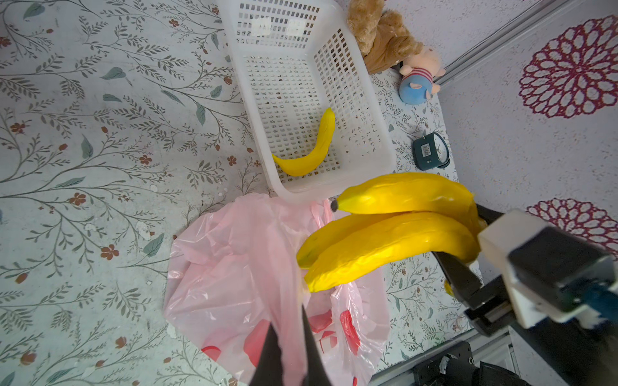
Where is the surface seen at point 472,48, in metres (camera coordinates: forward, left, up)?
(0.686, -0.571, 0.427)

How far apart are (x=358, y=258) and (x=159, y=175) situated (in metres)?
0.302

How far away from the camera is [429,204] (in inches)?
7.81

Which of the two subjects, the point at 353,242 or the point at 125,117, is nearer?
the point at 353,242

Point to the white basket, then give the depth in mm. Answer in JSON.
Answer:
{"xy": [344, 84], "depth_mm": 451}

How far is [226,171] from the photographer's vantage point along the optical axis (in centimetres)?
36.6

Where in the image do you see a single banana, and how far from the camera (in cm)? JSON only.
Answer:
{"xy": [319, 158], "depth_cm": 42.8}

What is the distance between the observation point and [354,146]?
45.6 centimetres

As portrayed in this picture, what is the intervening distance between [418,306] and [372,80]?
53.8 centimetres

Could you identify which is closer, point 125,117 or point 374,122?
point 125,117

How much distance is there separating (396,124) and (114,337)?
0.684m

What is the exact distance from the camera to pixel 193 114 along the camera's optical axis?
362mm

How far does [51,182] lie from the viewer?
0.270 m

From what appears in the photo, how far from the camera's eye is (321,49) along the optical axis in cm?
46.3

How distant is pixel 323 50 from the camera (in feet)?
1.512

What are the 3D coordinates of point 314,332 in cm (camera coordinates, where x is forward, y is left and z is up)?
(30.6, -3.0, -18.8)

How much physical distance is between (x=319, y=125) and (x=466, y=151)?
0.595 meters

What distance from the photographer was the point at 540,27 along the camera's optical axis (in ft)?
1.902

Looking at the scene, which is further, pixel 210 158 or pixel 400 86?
pixel 400 86
